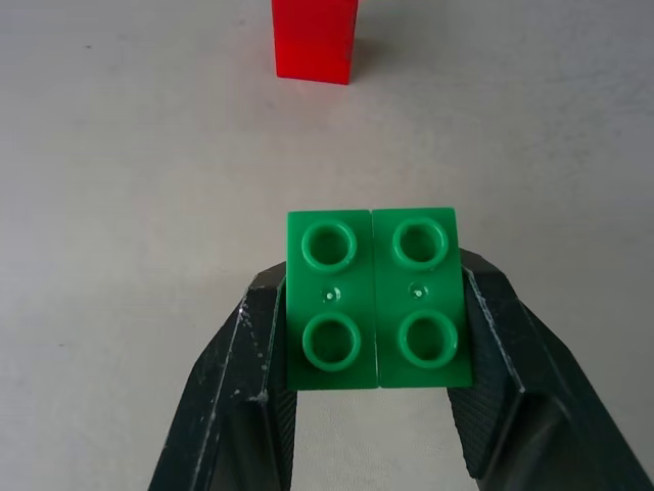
**nearer the camera? pixel <92, 385> or pixel <426, 383>**
Pixel <426, 383>.

**Estimate, in the real 3D scene, the distance from pixel <186, 30> to pixel <426, 383>. I need it in millimeters. Roughly is fine.**
173 mm.

**Judging from the image, how far is pixel <591, 92> from pixel <277, 64>? I need it in millimeters. Roughly is fine.**
133 mm.

**Of the two, pixel <186, 30> and pixel <132, 141>, which is closest to the camera?**
Pixel <132, 141>.

**Camera distance of pixel <591, 92>? I need it in millimeters. Roughly is fine.**
169 mm.

**What distance is pixel <277, 64> from the camera at? I need it in millimeters. Roughly is fine.**
161 mm.

